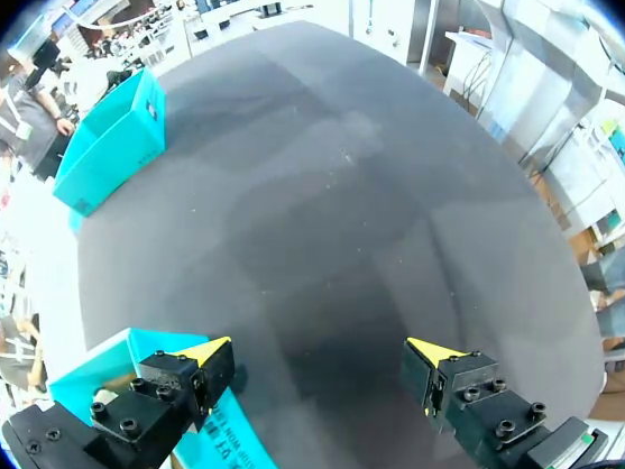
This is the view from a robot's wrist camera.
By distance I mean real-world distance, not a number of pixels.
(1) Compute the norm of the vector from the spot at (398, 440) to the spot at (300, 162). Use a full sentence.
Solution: The 3D distance between the spot at (398, 440) and the spot at (300, 162) comes to 43.1cm.
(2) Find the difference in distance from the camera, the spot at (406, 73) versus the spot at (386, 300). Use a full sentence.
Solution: In this image, the spot at (406, 73) is behind the spot at (386, 300) by roughly 20.3cm.
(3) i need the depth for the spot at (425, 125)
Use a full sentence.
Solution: The camera is separated from the spot at (425, 125) by 39.2cm.
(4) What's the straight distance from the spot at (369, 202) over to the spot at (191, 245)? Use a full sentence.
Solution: A straight line from the spot at (369, 202) to the spot at (191, 245) would be 27.6cm long.
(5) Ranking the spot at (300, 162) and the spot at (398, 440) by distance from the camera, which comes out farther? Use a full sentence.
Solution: Depth comparison of the spot at (300, 162) and the spot at (398, 440): the farther is the spot at (300, 162).
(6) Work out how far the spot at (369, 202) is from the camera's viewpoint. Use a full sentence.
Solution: The depth of the spot at (369, 202) is 33.2cm.
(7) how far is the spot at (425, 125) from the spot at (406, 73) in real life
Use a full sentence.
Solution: The vector from the spot at (406, 73) to the spot at (425, 125) has a length of 22.5cm.
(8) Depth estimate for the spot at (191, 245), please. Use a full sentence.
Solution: From where the picture was taken, the spot at (191, 245) is about 33.4cm away.
